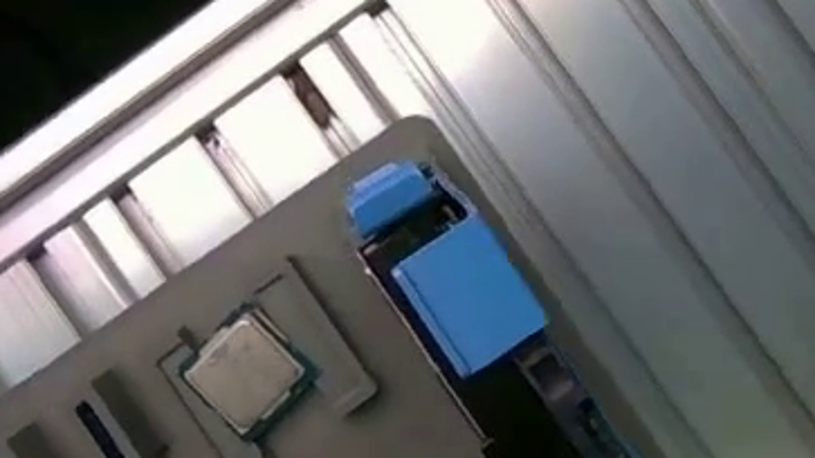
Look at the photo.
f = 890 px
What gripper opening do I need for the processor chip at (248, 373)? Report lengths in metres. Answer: ~0.035 metres
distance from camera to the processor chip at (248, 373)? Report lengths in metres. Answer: ~0.311 metres
